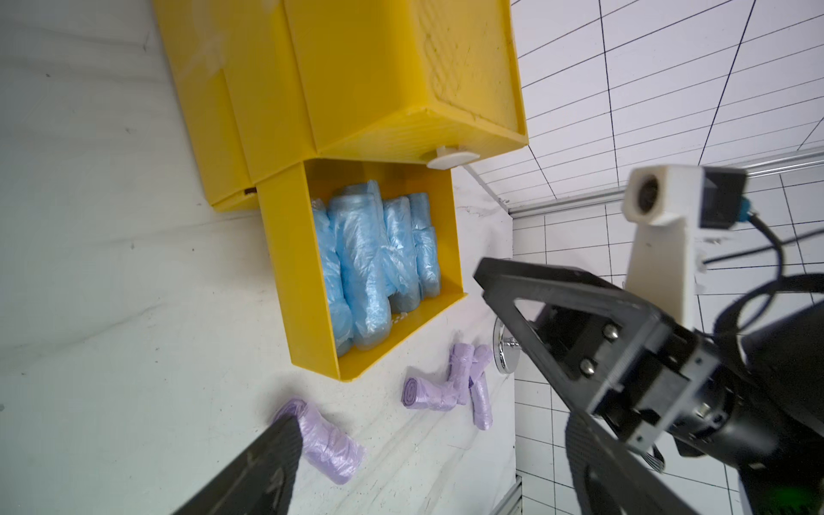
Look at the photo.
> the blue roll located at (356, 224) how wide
1.3 in
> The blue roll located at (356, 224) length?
4.2 in
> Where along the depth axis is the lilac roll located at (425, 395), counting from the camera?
16.5 in
